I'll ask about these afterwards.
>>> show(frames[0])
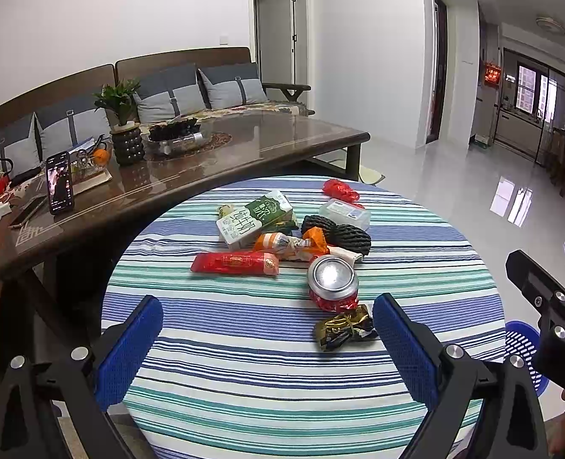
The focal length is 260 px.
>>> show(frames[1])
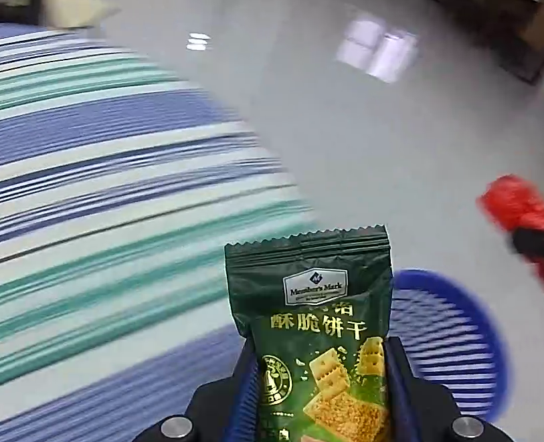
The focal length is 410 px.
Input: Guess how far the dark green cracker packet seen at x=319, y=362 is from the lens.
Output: 107 millimeters
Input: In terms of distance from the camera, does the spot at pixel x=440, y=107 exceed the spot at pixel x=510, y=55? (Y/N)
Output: N
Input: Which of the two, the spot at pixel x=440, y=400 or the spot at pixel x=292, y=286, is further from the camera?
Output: the spot at pixel x=292, y=286
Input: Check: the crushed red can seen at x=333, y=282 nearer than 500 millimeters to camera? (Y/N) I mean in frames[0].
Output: Y
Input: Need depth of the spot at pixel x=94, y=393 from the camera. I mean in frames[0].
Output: 49 millimeters
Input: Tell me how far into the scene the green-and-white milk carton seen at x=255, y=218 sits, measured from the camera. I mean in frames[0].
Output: 409 millimeters
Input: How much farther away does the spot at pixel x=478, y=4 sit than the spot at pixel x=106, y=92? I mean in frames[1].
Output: 2964 millimeters
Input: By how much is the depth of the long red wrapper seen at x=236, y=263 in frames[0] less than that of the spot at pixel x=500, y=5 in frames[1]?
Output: 2578 millimeters
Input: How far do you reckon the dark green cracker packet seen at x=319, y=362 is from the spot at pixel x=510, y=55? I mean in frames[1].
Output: 4044 millimeters
